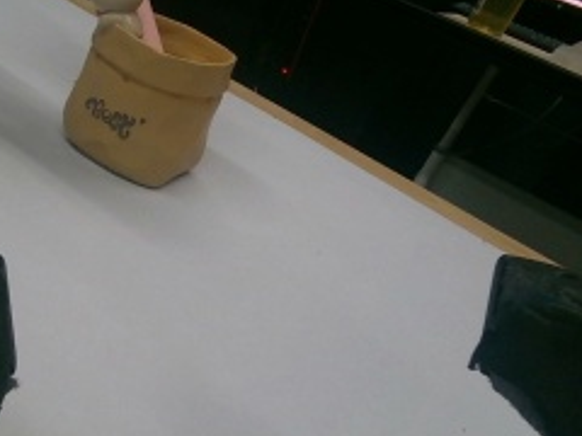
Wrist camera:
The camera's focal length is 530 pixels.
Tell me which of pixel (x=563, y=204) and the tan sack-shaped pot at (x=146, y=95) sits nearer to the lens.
The tan sack-shaped pot at (x=146, y=95) is closest.
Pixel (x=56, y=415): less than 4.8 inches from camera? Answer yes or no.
no
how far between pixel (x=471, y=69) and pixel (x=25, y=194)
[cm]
Roughly 155.1 centimeters.
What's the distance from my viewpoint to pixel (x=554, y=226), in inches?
Estimated at 65.1 inches.
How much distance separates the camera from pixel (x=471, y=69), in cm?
Estimated at 160.2 centimeters.
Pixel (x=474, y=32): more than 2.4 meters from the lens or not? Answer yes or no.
no
